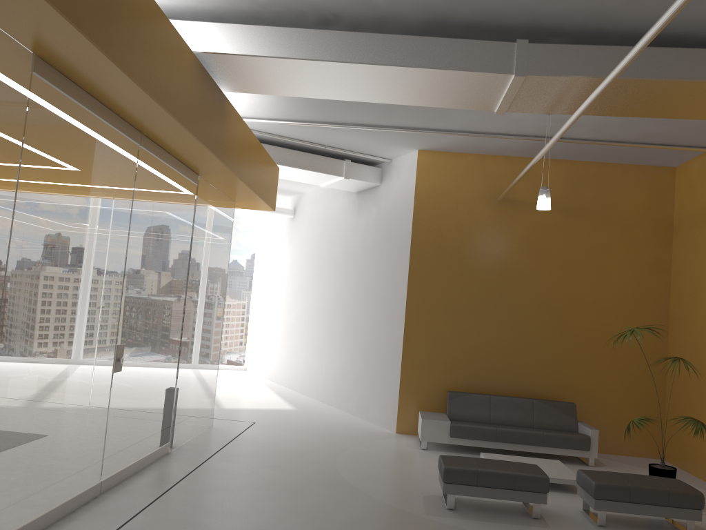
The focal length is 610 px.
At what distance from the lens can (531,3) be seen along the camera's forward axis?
16.9 feet

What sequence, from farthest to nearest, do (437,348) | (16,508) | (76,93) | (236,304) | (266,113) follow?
(236,304) > (437,348) > (266,113) > (76,93) > (16,508)

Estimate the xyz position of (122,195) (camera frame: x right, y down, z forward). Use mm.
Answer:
(-2040, -613, 5408)

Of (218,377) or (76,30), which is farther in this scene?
(218,377)

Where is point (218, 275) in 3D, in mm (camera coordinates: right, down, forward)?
(-1878, 150, 8561)

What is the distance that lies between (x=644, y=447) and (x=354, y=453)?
4599 millimetres

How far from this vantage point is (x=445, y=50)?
5.47 m

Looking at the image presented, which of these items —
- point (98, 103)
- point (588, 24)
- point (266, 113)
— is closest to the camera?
point (98, 103)

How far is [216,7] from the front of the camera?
18.6 ft

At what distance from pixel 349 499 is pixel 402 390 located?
12.2 feet

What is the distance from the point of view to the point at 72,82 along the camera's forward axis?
4.44 metres

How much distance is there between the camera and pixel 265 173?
8.71 m

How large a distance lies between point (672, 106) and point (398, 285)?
499 centimetres

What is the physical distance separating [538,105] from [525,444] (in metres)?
4.61

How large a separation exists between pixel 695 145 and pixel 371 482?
6.32m

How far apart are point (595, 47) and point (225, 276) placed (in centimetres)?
570

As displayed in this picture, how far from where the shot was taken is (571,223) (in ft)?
31.5

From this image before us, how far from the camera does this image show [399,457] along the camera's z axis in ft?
25.9

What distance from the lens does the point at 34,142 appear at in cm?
406

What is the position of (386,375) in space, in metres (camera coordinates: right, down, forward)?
(0.54, 1.80, 9.95)

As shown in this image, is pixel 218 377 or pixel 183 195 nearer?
pixel 183 195

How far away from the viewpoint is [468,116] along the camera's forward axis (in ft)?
26.5
